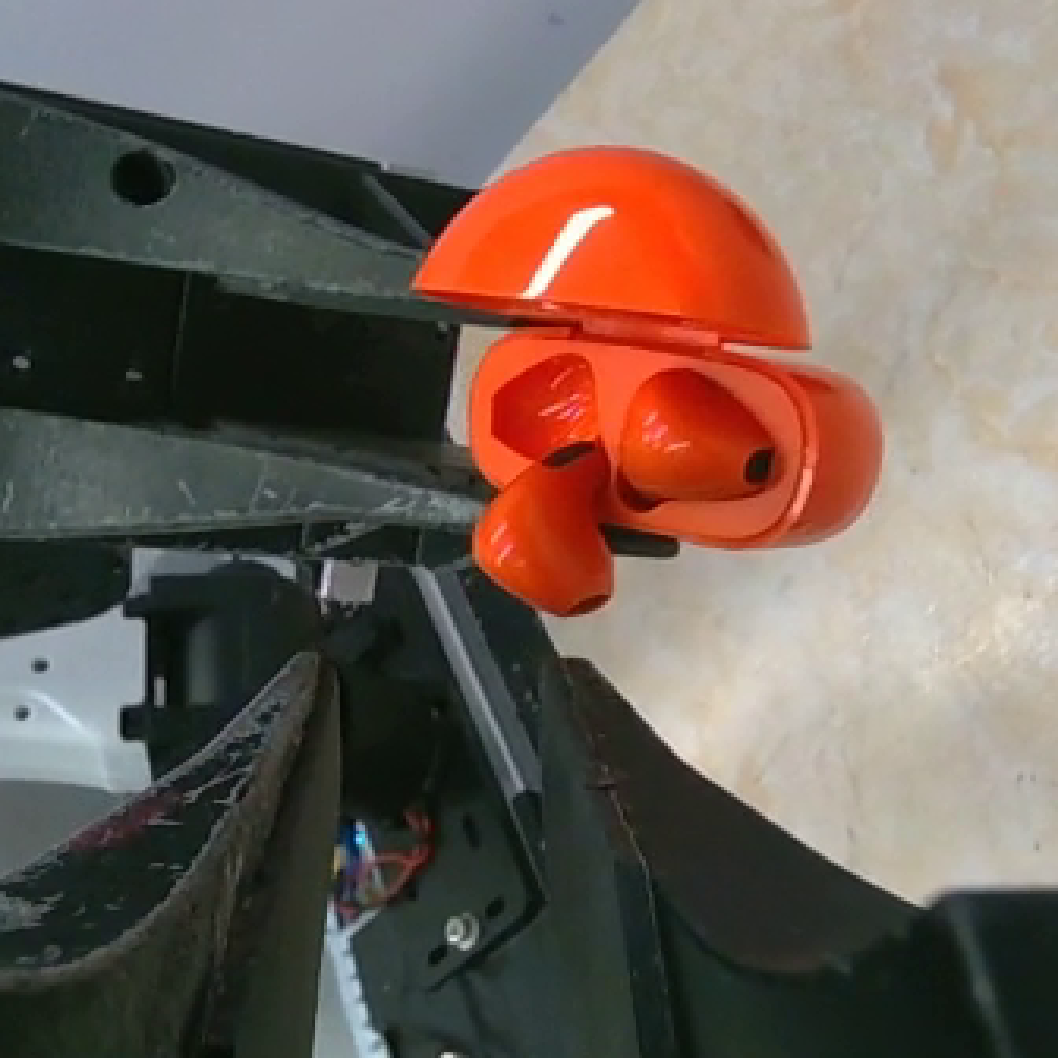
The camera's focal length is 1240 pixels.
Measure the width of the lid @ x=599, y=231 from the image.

17 mm.

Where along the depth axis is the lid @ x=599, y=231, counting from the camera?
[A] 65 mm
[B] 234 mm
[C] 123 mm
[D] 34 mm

[C]

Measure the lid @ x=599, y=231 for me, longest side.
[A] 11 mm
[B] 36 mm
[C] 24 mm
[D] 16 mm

[B]

